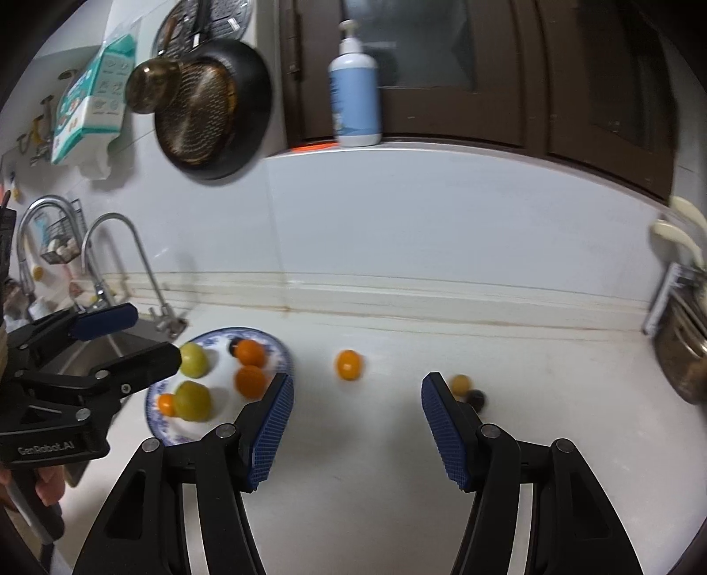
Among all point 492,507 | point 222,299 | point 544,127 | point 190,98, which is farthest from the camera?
point 222,299

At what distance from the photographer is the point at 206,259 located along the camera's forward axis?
441 millimetres

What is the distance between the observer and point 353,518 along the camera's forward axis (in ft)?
0.606

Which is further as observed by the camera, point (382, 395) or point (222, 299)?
point (222, 299)

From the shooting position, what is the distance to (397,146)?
298 millimetres

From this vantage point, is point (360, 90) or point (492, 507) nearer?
point (492, 507)

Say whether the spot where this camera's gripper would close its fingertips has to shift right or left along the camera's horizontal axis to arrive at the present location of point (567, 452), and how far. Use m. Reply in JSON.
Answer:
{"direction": "right", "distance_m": 0.064}

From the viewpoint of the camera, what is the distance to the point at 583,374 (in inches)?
10.96

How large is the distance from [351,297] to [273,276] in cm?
13.6

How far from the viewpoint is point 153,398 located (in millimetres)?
274

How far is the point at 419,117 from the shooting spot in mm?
311

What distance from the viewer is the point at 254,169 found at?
1.085 feet

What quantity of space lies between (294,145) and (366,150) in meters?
0.135

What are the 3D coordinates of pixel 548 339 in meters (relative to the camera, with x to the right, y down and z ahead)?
(0.297, 0.054, 0.346)

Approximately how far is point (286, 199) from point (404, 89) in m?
0.234

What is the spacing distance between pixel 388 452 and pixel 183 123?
0.479 m

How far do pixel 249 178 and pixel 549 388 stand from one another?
49.9 cm

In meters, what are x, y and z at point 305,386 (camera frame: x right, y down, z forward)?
(-0.063, 0.099, 0.316)

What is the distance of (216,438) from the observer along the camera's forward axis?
0.069 metres

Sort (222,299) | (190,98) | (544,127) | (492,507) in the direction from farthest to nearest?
(222,299) > (544,127) > (190,98) > (492,507)

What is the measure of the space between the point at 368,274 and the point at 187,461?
0.357m

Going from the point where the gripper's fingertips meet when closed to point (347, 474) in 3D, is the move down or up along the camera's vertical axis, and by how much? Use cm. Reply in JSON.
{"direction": "down", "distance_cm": 12.4}

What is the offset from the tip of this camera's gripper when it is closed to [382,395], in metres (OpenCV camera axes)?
(0.028, 0.068, 0.170)

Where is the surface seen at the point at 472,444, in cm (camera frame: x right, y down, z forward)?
(3.5, 4.3, 7.1)

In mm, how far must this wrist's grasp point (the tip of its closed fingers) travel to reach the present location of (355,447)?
158

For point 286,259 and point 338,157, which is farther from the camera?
point 286,259

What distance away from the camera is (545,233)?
0.303 m
